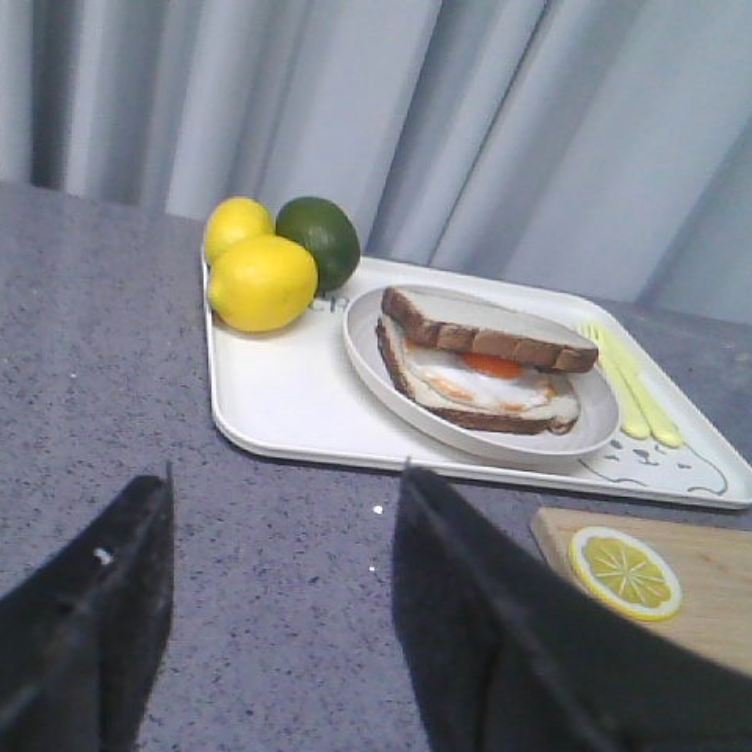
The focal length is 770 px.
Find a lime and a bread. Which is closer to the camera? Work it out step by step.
Lime: at (318, 235), depth ≈ 57.7 cm
Bread: at (489, 329), depth ≈ 50.1 cm
Depths: 50.1 < 57.7
Answer: bread
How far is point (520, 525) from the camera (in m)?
0.440
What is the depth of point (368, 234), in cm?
71.1
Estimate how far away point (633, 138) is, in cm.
71.6
